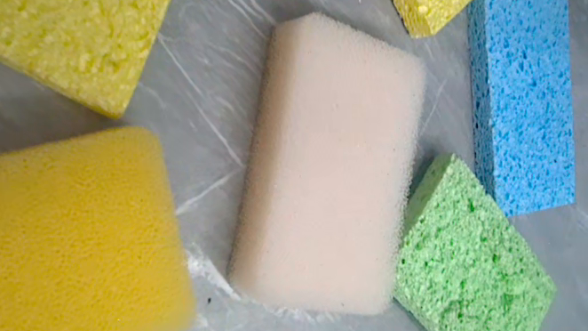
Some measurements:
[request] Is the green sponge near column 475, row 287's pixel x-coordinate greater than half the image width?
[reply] Yes.
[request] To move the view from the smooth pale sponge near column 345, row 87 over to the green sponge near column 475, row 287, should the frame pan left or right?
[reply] Right.
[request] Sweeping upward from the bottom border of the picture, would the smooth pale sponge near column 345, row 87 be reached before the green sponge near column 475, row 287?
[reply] No.
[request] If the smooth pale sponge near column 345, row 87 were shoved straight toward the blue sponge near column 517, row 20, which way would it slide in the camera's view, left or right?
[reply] Right.
